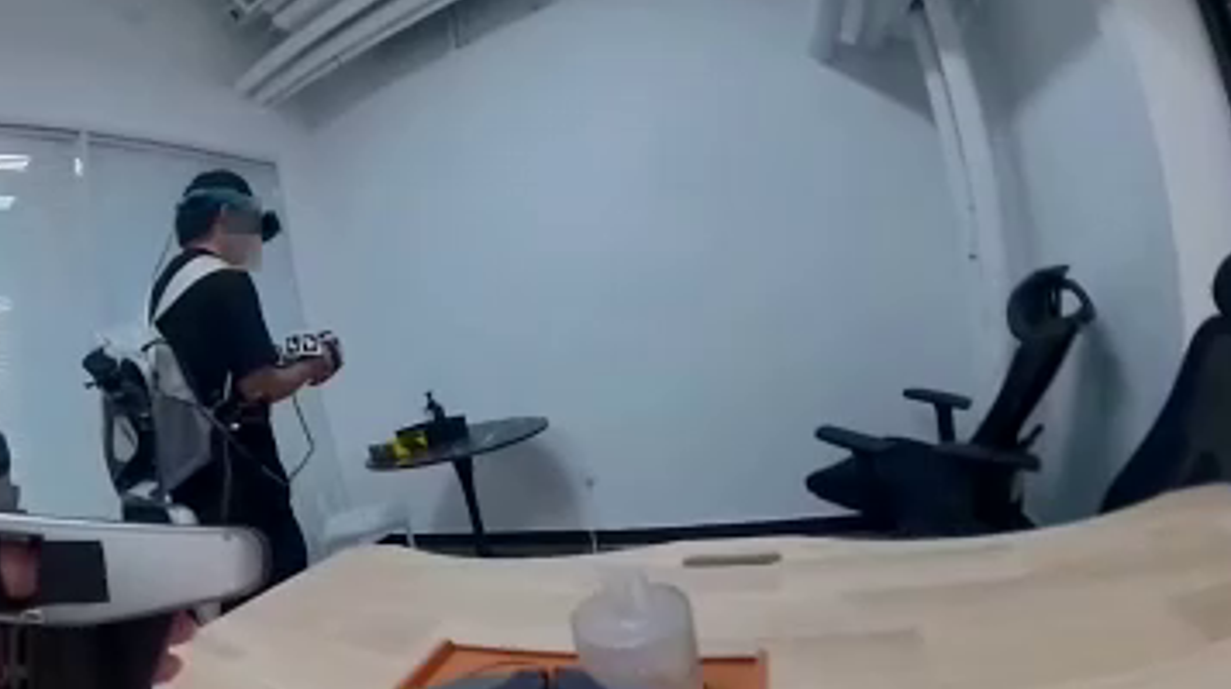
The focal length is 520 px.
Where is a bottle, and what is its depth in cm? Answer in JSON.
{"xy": [632, 628], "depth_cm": 25.3}
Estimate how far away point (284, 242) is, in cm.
248.7
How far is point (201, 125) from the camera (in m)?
2.05
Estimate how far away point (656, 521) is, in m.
2.23
